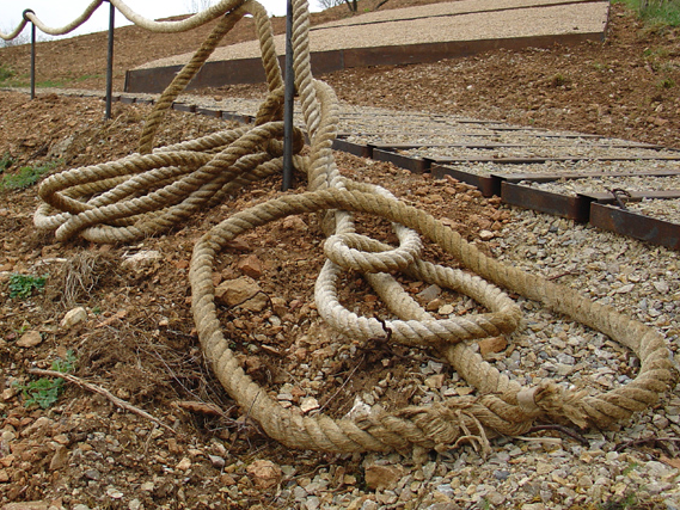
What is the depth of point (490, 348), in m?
2.07
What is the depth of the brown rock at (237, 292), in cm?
246.1
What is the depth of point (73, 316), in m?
2.48
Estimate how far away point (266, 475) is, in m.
1.89
